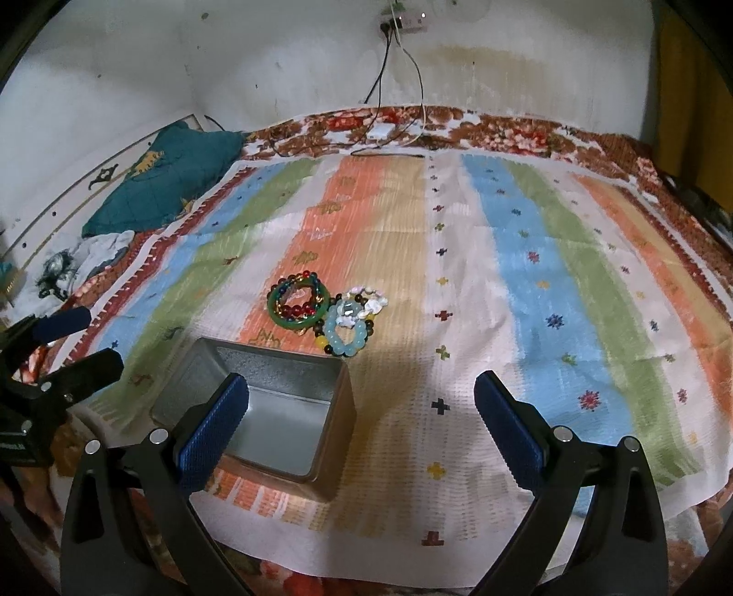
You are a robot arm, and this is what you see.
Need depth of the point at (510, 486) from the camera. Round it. Around 15 cm.
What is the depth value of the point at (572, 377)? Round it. Around 21 cm.
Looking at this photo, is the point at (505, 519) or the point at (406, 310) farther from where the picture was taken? The point at (406, 310).
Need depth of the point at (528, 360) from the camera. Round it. Around 24 cm.
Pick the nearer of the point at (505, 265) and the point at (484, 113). The point at (505, 265).
